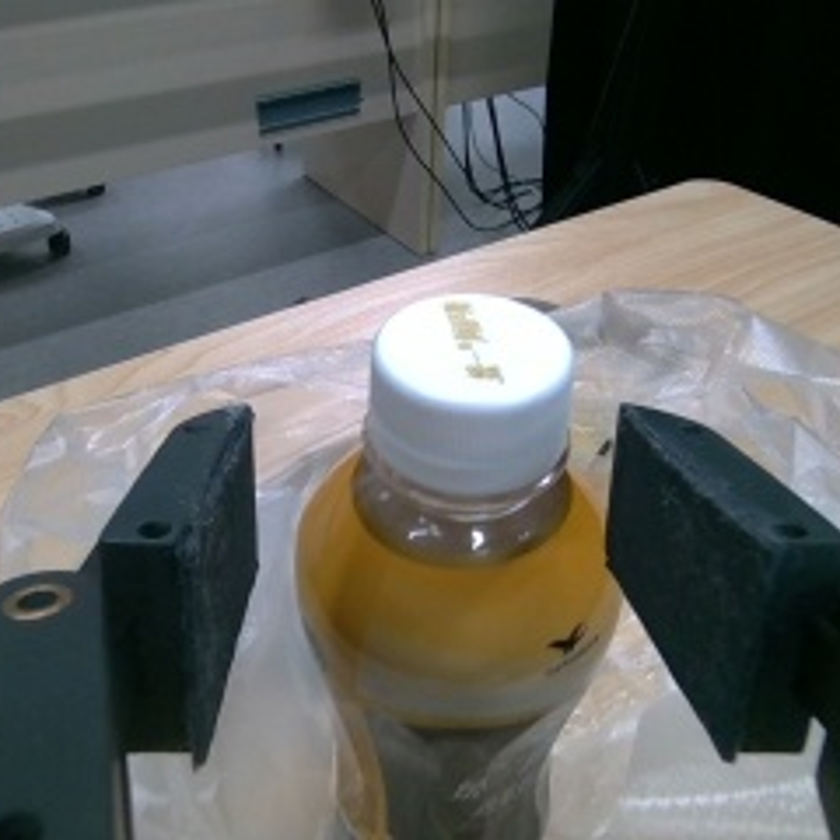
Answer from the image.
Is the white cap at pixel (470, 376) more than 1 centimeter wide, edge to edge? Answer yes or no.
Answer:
Yes.
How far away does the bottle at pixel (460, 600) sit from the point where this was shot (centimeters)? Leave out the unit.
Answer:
11.5
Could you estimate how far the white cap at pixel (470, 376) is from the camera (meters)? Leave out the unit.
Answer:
0.104
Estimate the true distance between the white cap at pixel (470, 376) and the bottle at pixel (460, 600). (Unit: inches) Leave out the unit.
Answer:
1.4
